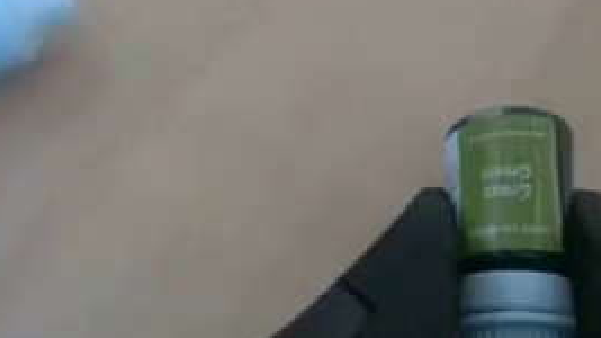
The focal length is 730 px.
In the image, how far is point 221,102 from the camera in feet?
0.397

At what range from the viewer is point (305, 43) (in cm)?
12.4

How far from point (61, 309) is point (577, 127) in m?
0.081

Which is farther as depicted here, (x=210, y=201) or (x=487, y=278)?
(x=210, y=201)

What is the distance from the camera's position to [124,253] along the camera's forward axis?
0.113m

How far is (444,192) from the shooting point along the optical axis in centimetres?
10.5

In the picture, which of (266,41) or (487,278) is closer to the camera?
(487,278)

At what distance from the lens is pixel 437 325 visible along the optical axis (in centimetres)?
7.6

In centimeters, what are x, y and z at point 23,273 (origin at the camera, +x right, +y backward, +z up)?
(-3.8, -11.3, -1.5)

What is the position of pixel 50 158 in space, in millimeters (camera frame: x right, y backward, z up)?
(-37, -120, 2)

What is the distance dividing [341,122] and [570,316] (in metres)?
0.047

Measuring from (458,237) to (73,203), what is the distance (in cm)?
5.8

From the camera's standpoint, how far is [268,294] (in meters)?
0.108

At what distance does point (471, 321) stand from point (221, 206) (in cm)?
4.3

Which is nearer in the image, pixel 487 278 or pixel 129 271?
pixel 487 278

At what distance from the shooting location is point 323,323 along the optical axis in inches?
2.70

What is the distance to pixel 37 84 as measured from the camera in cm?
12.6

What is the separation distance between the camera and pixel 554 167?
9.4 centimetres

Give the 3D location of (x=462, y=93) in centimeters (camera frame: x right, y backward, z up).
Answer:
(2.7, -11.6, 1.2)

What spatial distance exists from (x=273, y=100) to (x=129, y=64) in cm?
2.5

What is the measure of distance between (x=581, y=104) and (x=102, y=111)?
0.077 meters
